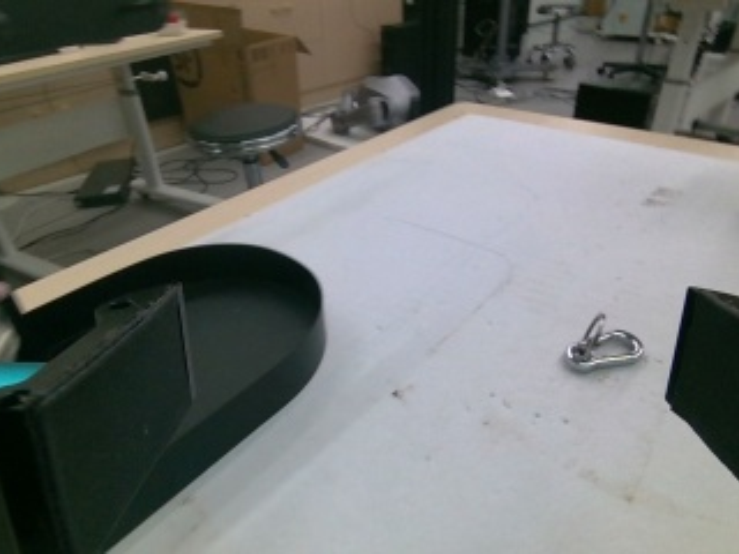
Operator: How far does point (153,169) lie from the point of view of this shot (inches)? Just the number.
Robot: 79.4
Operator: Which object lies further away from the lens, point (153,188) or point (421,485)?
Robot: point (153,188)
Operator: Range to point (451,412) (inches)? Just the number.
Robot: 10.4
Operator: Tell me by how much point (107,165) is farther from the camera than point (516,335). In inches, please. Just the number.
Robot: 80.7
